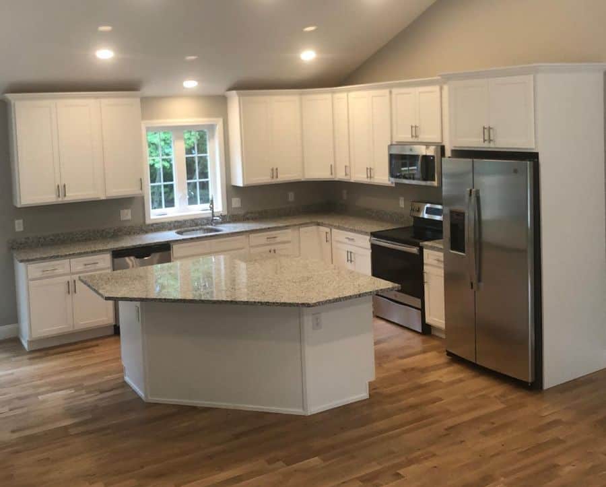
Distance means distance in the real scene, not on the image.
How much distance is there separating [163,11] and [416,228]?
3.16 m

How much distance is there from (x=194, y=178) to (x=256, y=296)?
3.67m

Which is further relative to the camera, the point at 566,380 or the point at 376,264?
the point at 376,264

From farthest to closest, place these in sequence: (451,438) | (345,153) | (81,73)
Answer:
(345,153), (81,73), (451,438)

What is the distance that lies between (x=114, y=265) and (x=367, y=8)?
338cm

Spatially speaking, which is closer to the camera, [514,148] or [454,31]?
[514,148]

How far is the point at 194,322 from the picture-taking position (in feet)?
16.5

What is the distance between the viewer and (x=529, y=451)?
4320 millimetres

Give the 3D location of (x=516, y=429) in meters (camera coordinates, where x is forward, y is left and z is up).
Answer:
(4.63, -1.37, -1.19)

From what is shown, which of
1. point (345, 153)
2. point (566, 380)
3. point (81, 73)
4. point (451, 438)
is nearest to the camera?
point (451, 438)

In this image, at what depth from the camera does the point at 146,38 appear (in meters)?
6.11

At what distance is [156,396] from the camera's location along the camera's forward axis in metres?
5.29

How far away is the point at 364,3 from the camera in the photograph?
252 inches

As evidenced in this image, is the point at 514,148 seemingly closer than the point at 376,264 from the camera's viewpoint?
Yes

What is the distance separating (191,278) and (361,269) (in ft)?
8.28

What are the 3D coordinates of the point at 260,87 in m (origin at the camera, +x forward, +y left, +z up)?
(8.00, 0.47, 1.72)

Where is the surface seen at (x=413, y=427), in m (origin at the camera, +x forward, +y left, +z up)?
(4.71, -0.72, -1.20)

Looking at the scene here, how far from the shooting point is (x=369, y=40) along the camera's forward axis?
7.32 meters

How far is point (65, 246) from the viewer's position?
6.97 meters

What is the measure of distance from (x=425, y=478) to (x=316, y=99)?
16.0 feet

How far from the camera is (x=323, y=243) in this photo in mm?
7973

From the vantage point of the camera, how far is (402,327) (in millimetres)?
6883

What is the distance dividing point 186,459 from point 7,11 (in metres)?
3.38
